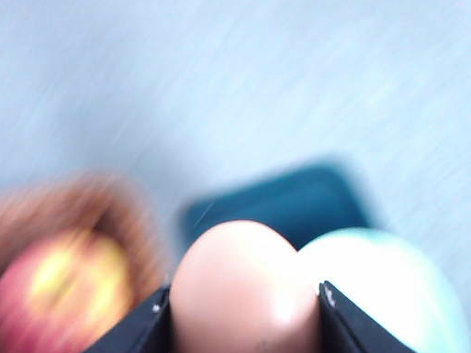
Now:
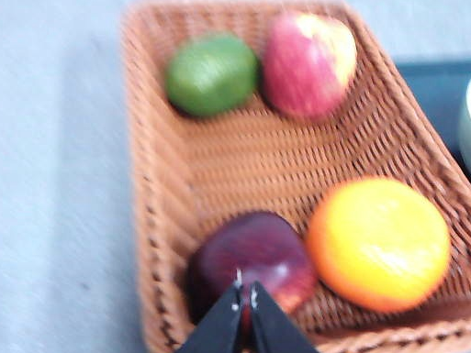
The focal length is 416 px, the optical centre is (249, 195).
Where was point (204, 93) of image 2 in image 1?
out of view
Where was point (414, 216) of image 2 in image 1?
out of view
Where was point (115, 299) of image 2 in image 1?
out of view
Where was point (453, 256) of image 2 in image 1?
out of view
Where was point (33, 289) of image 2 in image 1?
out of view
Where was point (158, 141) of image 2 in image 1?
out of view
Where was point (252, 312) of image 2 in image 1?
on the gripper
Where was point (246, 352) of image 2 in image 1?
on the gripper
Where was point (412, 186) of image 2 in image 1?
out of view
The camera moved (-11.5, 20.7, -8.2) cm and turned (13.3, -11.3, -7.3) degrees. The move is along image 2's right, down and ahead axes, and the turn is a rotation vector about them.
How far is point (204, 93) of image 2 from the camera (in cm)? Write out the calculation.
In image 1: out of view, so can't triangulate
Depth by eye ≈ 30.2 cm
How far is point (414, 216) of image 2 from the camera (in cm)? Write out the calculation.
In image 1: out of view, so can't triangulate
Depth by eye ≈ 22.3 cm
